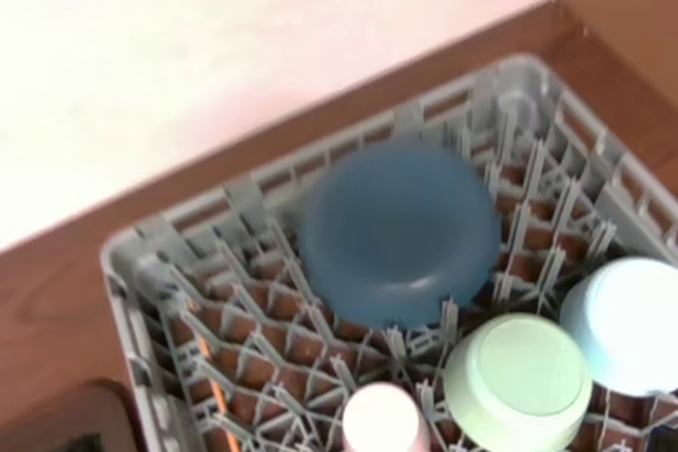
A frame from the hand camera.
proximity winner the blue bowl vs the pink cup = pink cup
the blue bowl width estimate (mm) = 185
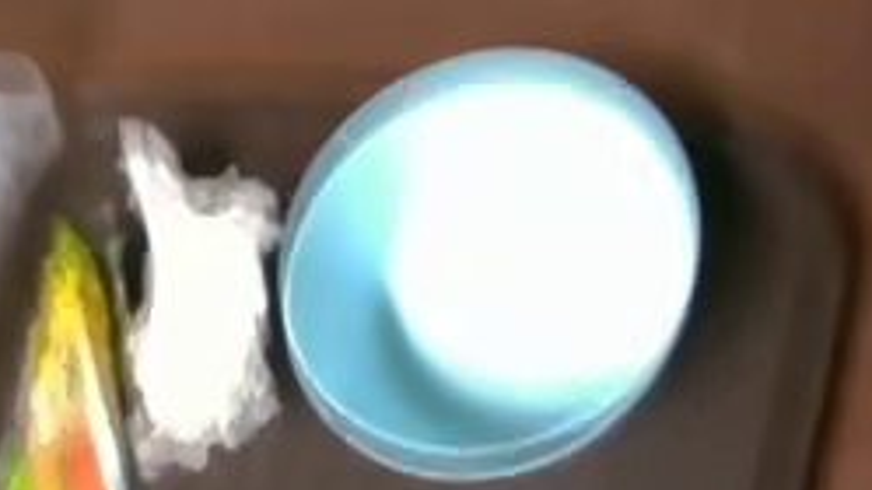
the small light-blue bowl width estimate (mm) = 119
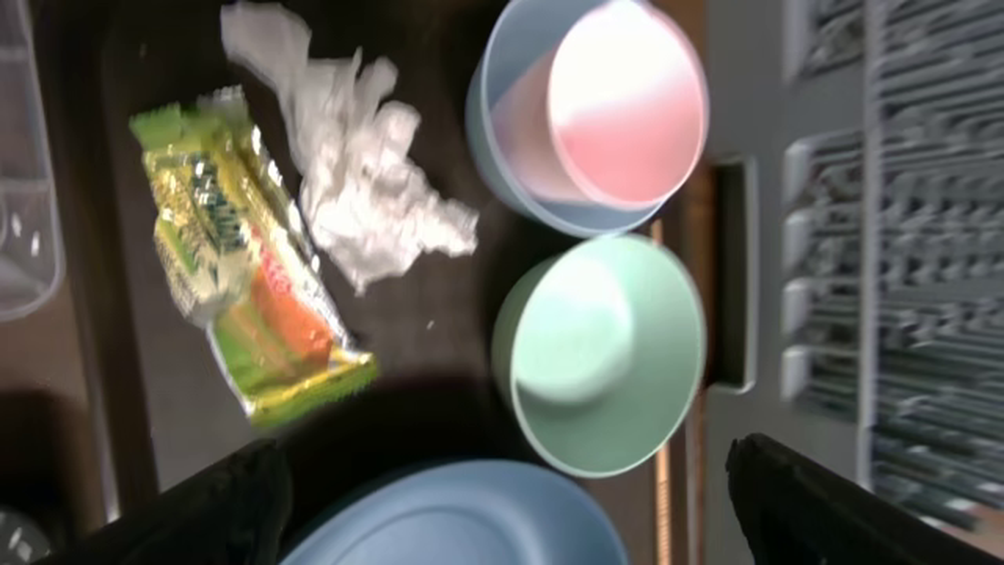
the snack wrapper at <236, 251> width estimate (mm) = 57
